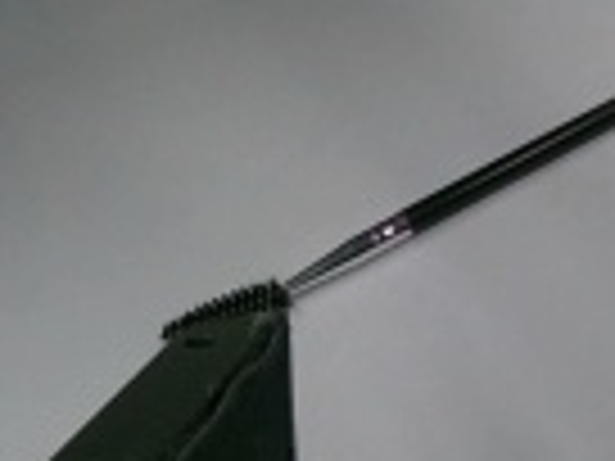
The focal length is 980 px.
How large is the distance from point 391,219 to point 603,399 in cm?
6.4

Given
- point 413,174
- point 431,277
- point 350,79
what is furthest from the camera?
point 350,79

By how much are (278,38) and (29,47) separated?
0.235 feet

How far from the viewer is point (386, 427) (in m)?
0.19

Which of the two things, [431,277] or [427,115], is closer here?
[431,277]

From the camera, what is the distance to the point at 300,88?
0.26 meters

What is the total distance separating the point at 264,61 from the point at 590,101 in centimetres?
8.7

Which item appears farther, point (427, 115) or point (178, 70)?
point (178, 70)

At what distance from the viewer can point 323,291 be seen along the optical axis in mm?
215

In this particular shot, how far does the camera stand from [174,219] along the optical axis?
24.0cm

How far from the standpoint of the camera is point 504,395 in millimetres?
186

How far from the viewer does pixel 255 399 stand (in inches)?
3.64

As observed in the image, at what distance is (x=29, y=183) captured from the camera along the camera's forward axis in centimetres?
26.0

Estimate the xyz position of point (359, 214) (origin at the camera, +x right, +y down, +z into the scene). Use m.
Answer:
(0.012, -0.003, 0.226)

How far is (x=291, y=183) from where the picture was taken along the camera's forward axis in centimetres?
23.7

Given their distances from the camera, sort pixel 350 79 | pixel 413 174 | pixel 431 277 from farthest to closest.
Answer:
pixel 350 79 → pixel 413 174 → pixel 431 277

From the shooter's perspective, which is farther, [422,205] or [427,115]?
[427,115]

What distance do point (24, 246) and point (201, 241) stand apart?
0.04 m

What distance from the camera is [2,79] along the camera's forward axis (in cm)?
29.1

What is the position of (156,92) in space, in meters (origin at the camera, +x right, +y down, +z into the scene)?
(-0.037, -0.035, 0.271)

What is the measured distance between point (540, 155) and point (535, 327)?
0.05m

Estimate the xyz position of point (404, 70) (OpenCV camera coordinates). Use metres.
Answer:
(0.025, -0.041, 0.253)
